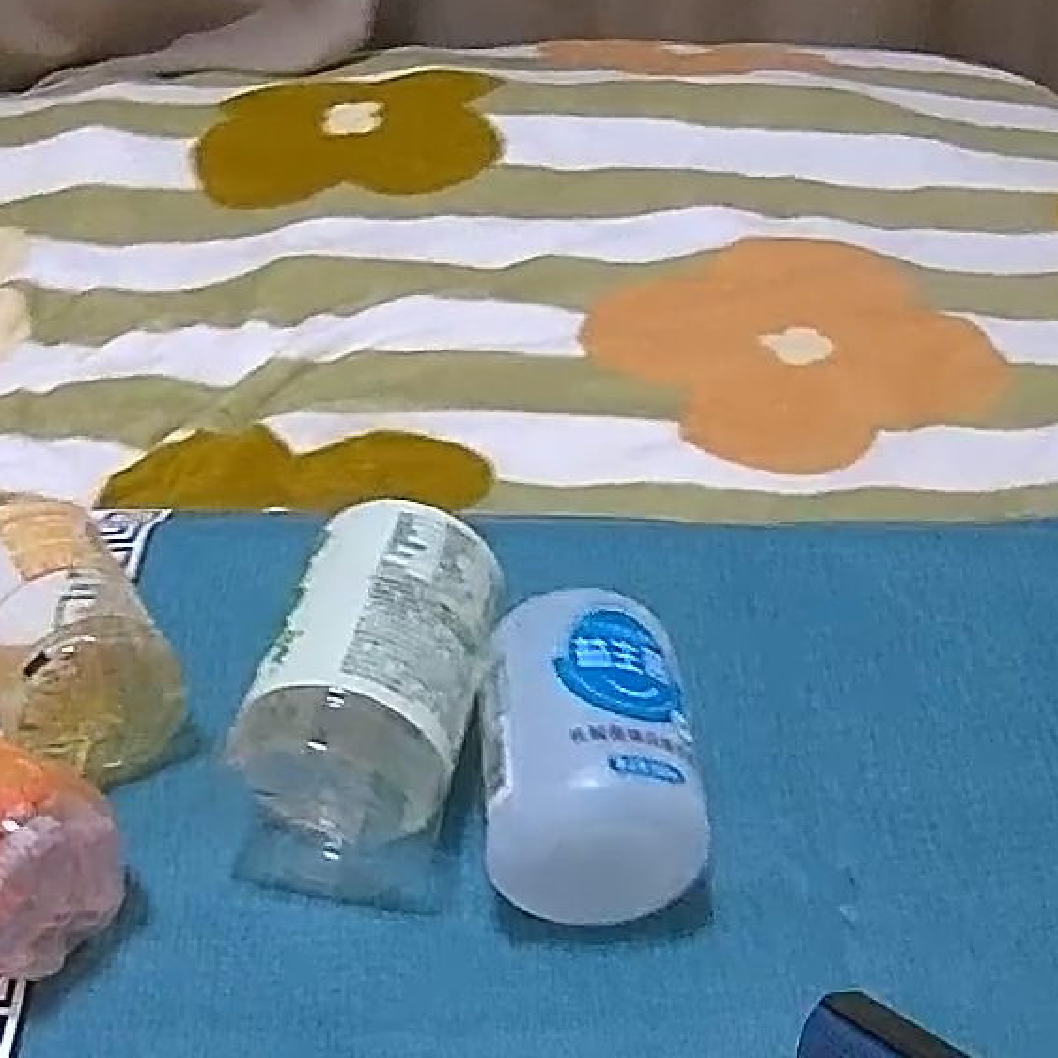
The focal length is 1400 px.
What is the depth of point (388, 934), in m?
0.389
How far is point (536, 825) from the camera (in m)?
0.352
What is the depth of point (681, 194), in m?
1.042
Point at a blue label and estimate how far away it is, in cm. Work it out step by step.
Pixel: (619, 666)
Opposite edges: (568, 637), (683, 698)
Span in pixels = √((683 - 568)² + (698 - 637)²) = 130 px
True span ≈ 3.5 cm
Depth = focal length · true span / span in pixels = 1400 · 3.5 / 130 = 37.7 cm
